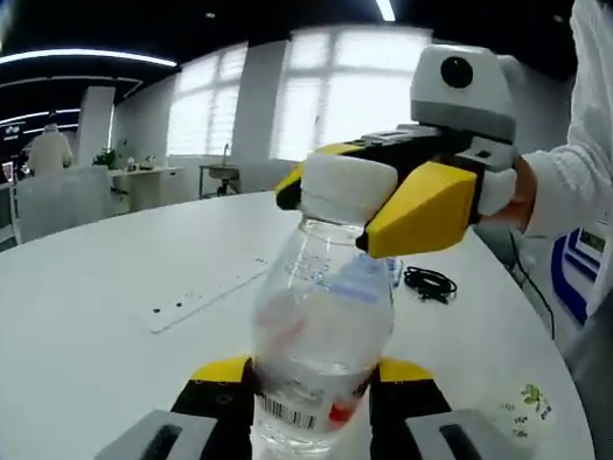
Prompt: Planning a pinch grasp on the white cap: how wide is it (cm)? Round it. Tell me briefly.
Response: Just about 3cm.

